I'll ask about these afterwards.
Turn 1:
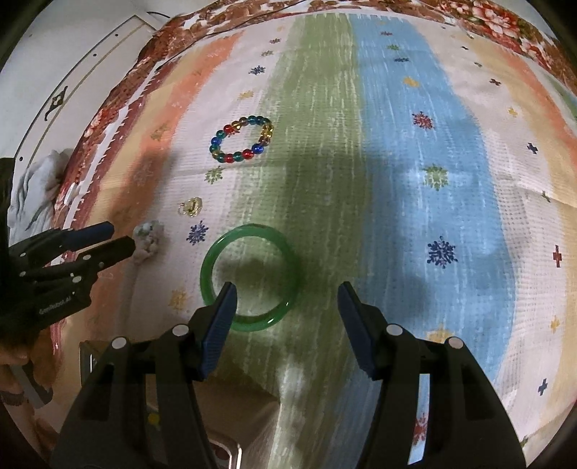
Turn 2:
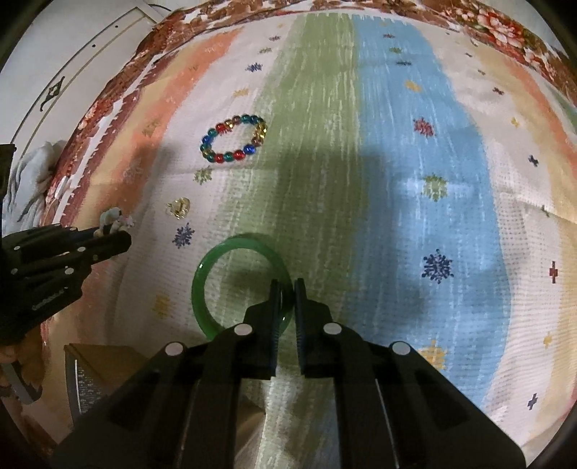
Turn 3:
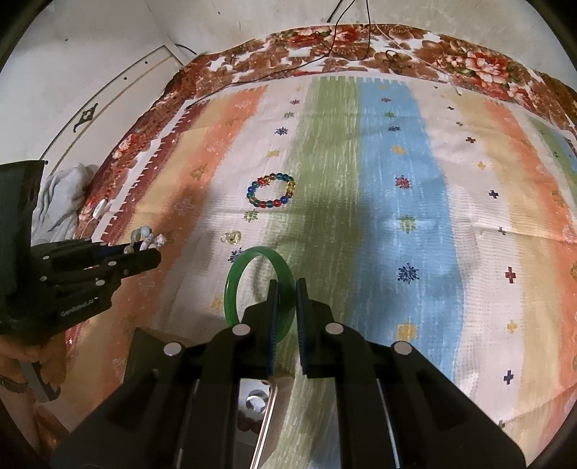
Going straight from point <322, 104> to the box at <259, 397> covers 0.473 meters.
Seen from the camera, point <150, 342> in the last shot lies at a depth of 0.146 meters.
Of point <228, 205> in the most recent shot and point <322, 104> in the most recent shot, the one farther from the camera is point <322, 104> in the most recent shot.
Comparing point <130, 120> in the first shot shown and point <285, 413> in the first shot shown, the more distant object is point <130, 120> in the first shot shown.
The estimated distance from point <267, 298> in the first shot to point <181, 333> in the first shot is 0.079 meters.
